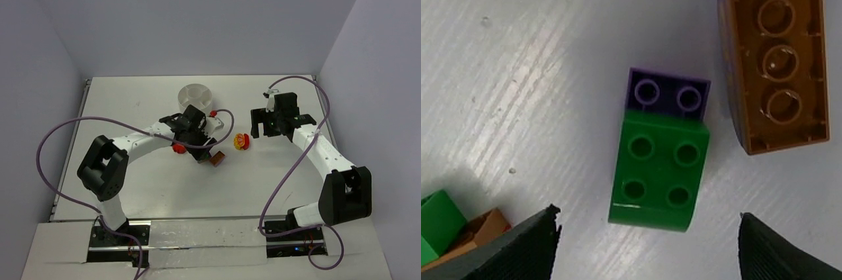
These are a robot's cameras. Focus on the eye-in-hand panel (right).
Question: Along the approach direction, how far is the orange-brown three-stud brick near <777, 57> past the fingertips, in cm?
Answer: Around 5.1 centimetres forward.

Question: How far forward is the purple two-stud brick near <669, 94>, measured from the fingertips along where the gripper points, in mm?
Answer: About 47 millimetres, forward only.

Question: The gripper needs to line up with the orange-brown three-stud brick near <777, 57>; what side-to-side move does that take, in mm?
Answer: For the orange-brown three-stud brick near <777, 57>: 47 millimetres to the right.

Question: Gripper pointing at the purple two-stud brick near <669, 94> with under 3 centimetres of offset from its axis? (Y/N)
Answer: Y.

